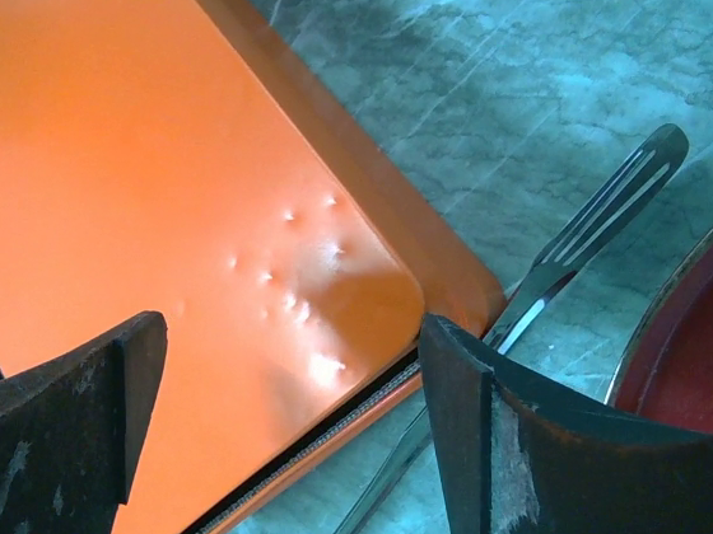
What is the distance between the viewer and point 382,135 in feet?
0.759

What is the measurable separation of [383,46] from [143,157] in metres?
0.107

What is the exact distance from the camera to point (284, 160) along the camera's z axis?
16.9cm

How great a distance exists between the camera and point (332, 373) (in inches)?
6.56

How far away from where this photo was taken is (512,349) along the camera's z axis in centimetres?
21.8

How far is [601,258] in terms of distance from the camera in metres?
0.200

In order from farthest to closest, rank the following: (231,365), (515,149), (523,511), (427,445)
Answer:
1. (427,445)
2. (515,149)
3. (231,365)
4. (523,511)

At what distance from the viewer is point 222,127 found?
0.585 ft

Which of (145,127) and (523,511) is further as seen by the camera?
(145,127)

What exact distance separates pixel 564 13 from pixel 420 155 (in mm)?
70

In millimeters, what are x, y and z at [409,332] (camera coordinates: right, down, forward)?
(14, 18, 156)

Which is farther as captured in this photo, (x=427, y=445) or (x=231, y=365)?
(x=427, y=445)

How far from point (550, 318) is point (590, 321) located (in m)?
0.013

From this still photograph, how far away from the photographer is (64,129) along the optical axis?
0.217m

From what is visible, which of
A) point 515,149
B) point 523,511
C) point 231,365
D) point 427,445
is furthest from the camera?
point 427,445

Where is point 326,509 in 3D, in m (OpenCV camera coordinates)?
(-0.015, 0.117, 0.268)

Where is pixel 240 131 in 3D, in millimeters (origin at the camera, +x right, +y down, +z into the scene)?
(-38, -44, 175)

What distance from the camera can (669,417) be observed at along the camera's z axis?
192mm

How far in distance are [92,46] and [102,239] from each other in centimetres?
7.6

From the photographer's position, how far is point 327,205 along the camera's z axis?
0.163 metres

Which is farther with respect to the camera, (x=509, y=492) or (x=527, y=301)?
(x=527, y=301)

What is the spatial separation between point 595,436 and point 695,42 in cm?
16.5
